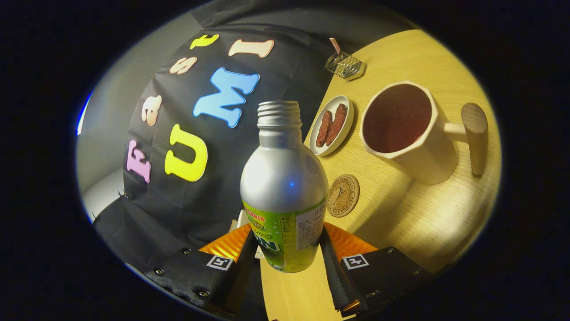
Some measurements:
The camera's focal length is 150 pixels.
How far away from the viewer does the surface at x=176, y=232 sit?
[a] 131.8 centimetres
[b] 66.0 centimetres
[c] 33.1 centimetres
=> [b] 66.0 centimetres
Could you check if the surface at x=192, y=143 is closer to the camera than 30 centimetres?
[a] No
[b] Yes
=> [a] No
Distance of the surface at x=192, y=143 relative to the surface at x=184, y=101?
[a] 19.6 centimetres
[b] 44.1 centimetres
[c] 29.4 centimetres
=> [c] 29.4 centimetres
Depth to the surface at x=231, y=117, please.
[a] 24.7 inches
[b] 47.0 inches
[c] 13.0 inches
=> [a] 24.7 inches
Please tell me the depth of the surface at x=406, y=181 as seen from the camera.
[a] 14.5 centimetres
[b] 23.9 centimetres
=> [a] 14.5 centimetres
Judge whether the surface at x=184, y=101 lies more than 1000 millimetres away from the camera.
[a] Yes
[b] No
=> [b] No
